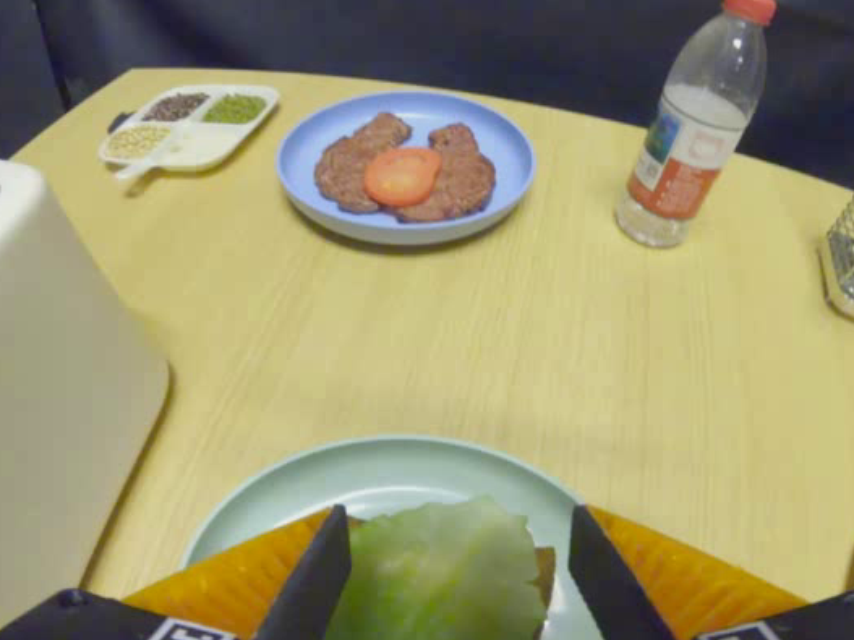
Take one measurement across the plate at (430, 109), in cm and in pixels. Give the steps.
Actual size ≈ 21.1 cm
Opposite edges: (277, 168), (533, 168)
Apparent size = 533 − 277 = 256 px
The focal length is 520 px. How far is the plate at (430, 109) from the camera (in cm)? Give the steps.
Distance = focal length × actual size ÷ apparent size = 520 × 21.1 ÷ 256 = 42.9 cm
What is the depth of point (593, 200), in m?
0.44
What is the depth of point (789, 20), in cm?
47.5
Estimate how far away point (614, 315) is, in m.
0.35
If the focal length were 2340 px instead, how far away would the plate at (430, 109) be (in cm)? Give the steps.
Distance = focal length × actual size ÷ apparent size = 2340 × 21.1 ÷ 256 = 192.9 cm
